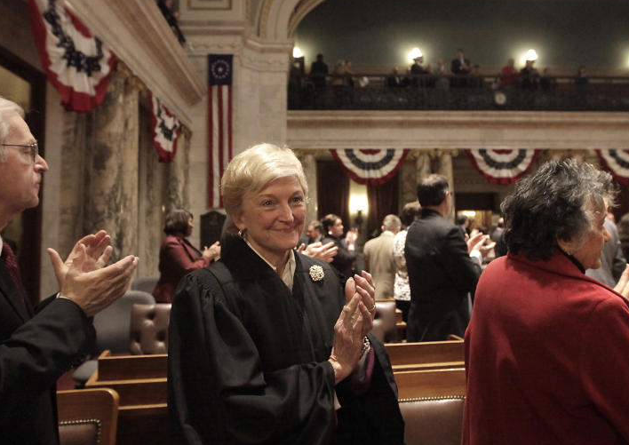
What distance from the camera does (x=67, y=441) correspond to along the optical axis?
1.88 metres

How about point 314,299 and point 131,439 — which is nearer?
point 314,299

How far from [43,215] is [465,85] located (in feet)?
42.6

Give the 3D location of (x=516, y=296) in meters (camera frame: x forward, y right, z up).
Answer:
(1.48, 0.60, -0.22)

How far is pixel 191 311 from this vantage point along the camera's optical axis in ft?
4.43

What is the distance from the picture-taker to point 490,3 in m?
19.5

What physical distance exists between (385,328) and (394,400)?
99.5 inches

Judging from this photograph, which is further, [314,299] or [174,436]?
[314,299]

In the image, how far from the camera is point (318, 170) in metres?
17.8

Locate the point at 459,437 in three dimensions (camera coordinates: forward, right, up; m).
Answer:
(2.30, 0.68, -1.02)

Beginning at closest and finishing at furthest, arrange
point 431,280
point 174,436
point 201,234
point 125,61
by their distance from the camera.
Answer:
point 174,436 < point 431,280 < point 125,61 < point 201,234

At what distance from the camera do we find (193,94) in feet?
36.5

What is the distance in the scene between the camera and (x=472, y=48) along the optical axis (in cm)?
1918

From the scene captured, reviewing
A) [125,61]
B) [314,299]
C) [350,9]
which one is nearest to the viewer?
[314,299]

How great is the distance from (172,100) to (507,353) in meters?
9.54

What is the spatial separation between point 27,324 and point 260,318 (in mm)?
611

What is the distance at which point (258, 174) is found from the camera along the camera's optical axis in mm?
1477

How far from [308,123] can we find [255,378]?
43.3ft

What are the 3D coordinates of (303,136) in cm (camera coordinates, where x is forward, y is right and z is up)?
(1406, -35, 250)

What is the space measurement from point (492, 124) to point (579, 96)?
313 centimetres

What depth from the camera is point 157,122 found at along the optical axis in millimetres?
8615

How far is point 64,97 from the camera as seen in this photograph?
4.92m

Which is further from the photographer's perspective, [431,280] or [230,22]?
[230,22]
